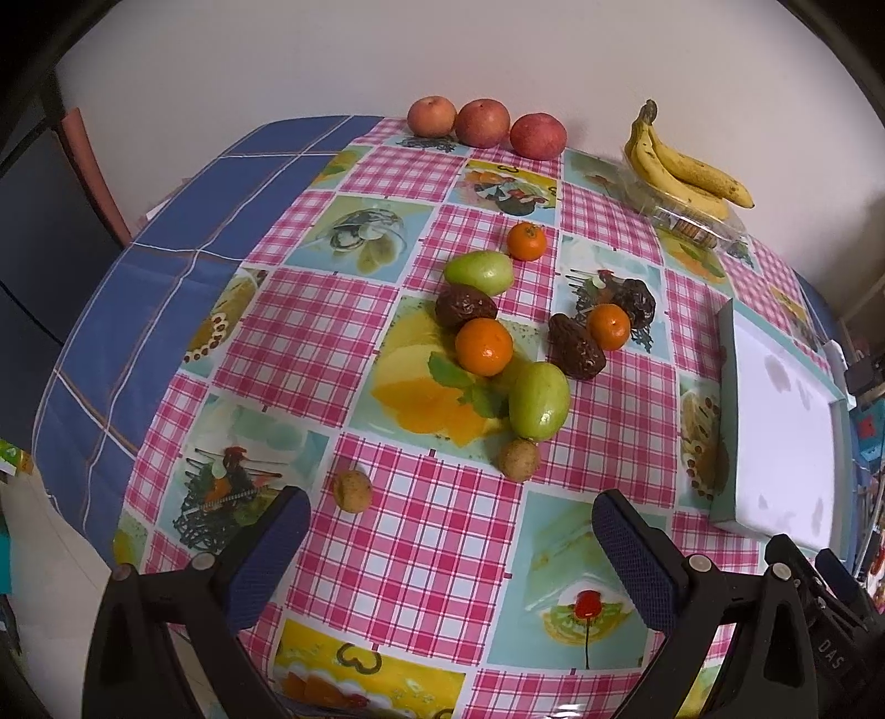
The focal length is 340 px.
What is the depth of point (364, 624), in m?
0.159
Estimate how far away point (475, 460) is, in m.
0.209
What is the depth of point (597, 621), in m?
0.164
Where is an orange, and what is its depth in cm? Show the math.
Position in the image: (484, 343)
Opposite edges: (483, 318), (483, 376)
Size in pixels = 376 - 318 = 58 px
Actual size ≈ 3.8 cm
Depth = focal length × actual size / size in pixels = 340 × 3.8 / 58 = 22.3 cm
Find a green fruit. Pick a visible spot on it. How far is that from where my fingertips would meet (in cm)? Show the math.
Where the fingertips would meet: pixel (447, 477), depth ≈ 13.1 cm
Green fruit: pixel (539, 395), depth ≈ 19.4 cm
Ahead = object depth - fingertip depth = 19.4 - 13.1 = 6.3 cm
Right of the fingertips ≈ 5.4 cm
Down from the fingertips ≈ -3.1 cm
Straight-line distance = √(ahead² + right² + down²) = √(6.3² + 5.4² + (-3.1)²) = 8.9 cm
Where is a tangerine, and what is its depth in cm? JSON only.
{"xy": [526, 240], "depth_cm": 26.3}
